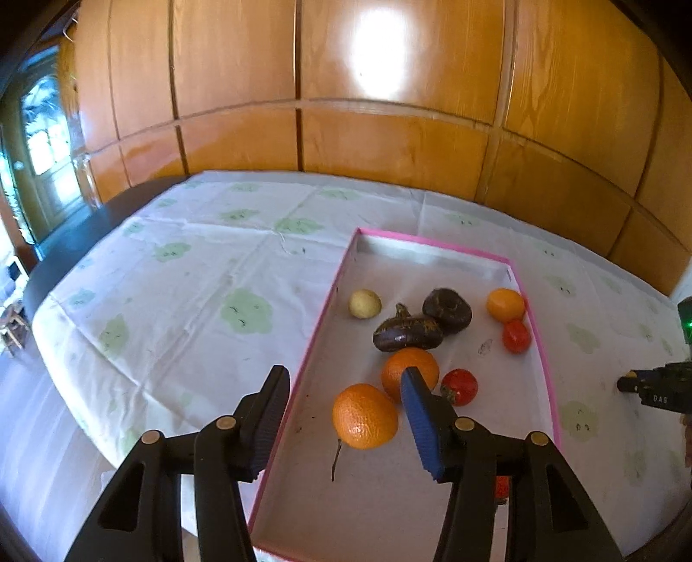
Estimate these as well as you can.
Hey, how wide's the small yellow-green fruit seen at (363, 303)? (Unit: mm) The small yellow-green fruit seen at (363, 303): about 28 millimetres.
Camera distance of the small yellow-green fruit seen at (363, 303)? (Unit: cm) 22.1 centimetres, roughly.
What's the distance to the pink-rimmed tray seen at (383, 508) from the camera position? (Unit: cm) Approximately 12.7 centimetres.
